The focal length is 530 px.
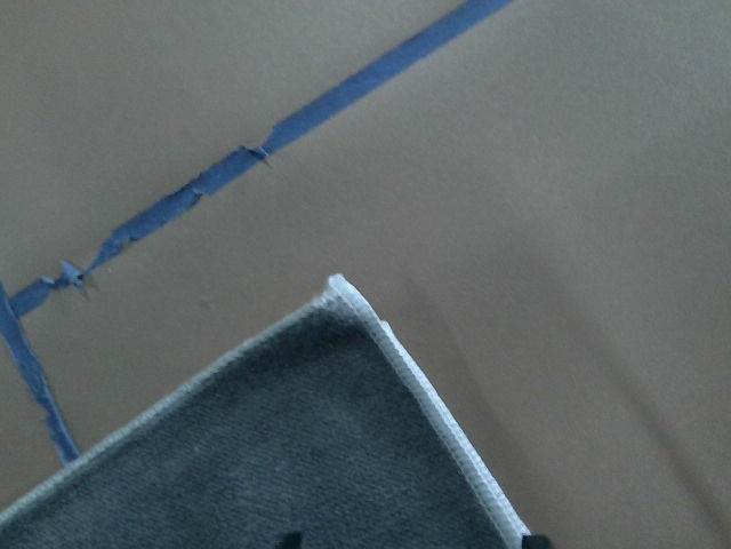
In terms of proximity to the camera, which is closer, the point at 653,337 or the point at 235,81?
the point at 653,337

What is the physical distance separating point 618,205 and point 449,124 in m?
0.068

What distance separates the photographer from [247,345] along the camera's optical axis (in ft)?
0.660

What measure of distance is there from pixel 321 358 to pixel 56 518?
0.425 ft

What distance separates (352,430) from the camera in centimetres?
19.5

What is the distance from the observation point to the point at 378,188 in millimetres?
204

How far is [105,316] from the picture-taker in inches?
8.58

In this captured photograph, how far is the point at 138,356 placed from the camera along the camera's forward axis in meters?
0.215

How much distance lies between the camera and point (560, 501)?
0.188 meters

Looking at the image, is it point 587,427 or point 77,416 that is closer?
point 587,427

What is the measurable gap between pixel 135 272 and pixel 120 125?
2.47 inches

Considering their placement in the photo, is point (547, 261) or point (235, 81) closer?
point (547, 261)

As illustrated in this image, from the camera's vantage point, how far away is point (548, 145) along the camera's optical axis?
19.5 centimetres

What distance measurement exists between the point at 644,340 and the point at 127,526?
20.8 centimetres

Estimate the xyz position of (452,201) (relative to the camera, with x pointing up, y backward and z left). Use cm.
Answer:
(2.7, -19.9, -3.2)

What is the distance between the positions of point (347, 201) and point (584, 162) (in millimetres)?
89

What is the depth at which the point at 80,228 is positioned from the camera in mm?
222

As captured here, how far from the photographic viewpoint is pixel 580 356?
0.190 meters

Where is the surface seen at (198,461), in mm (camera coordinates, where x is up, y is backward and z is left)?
(-73, -205, 65)

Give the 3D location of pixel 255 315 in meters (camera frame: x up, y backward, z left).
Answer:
(-0.017, -0.209, 0.044)

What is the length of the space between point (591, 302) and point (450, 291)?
0.164ft
